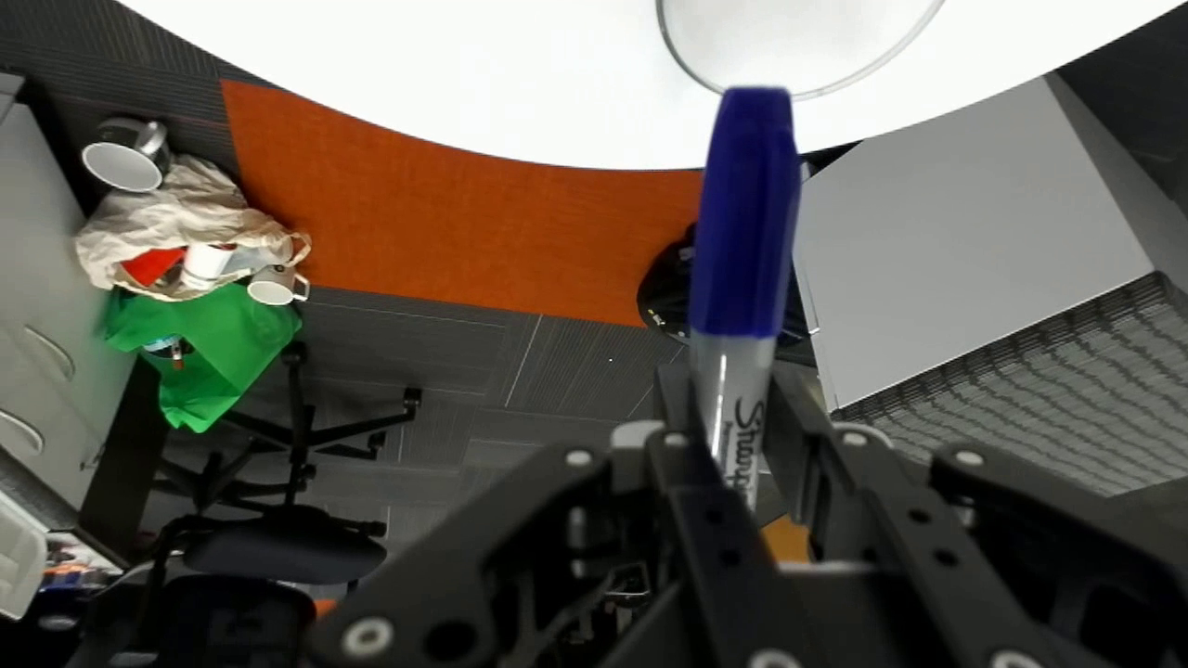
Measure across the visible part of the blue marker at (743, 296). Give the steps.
Physical size ~ 1.9 cm
Opposite edges: (691, 290), (786, 302)
Size in the image = sqrt((786 - 691)**2 + (302 - 290)**2) = 96 px
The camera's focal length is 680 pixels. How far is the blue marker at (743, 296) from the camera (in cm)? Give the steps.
Distance from the camera = focal length * physical size / size in the image = 680 * 1.9 / 96 = 13.5 cm
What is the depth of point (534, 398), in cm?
243.7
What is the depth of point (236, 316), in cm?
160.0
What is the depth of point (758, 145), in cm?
12.3
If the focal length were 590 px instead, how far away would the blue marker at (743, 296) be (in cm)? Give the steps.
Distance from the camera = focal length * physical size / size in the image = 590 * 1.9 / 96 = 11.7 cm
